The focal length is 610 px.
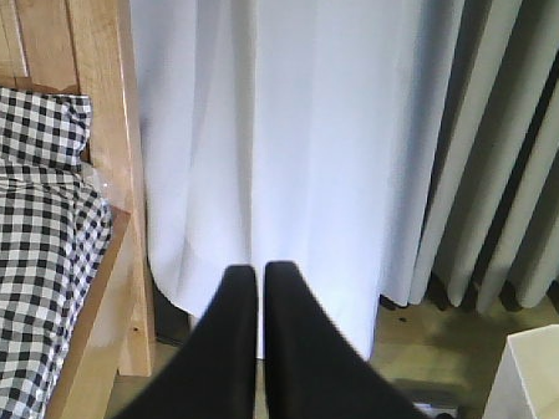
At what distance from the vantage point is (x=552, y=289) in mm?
1441

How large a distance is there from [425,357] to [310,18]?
0.756m

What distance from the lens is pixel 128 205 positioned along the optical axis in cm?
93.1

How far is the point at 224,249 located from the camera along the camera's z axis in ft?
3.357

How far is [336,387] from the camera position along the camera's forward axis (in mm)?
79

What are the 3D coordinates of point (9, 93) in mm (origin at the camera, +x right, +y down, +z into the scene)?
(-359, -154, 801)

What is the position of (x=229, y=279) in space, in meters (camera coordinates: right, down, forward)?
(-0.009, 0.012, 0.109)

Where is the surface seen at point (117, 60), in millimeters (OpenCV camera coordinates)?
(-210, -194, 782)

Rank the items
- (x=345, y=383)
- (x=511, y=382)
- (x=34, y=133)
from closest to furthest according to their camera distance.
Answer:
(x=345, y=383)
(x=511, y=382)
(x=34, y=133)

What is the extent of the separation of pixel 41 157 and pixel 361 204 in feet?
1.630

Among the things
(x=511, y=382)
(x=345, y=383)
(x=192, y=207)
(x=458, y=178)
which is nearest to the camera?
(x=345, y=383)

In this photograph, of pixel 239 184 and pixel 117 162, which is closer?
pixel 117 162

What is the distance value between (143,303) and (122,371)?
183 mm

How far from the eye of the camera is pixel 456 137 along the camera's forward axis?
107.5 cm

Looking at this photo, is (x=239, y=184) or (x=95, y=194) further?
(x=239, y=184)

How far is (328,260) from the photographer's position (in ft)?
3.502

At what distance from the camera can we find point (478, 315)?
1.389m

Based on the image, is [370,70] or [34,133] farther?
[370,70]

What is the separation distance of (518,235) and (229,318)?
1213mm

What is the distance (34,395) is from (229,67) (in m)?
0.511

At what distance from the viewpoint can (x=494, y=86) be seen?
1.083m

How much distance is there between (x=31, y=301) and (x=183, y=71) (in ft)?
1.396

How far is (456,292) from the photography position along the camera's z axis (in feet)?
4.368
